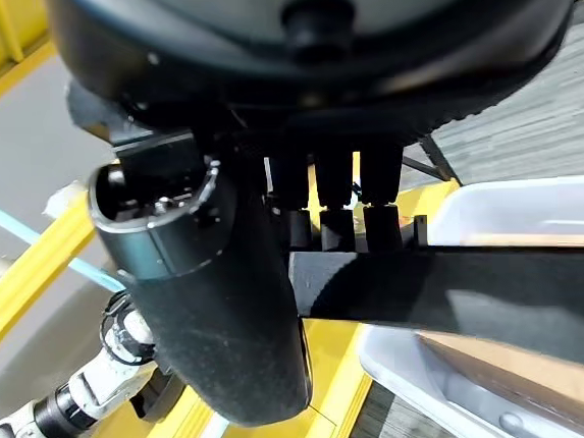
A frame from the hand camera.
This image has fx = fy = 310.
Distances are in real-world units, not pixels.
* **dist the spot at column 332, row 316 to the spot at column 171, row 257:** 2.3 in
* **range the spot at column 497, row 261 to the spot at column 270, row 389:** 2.8 in
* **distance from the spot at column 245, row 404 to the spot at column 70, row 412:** 14.0 in
